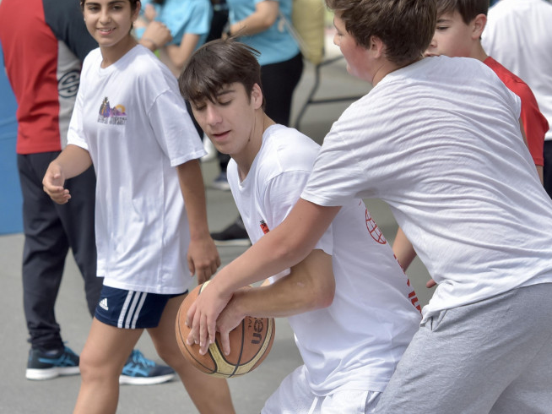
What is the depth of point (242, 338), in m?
5.54
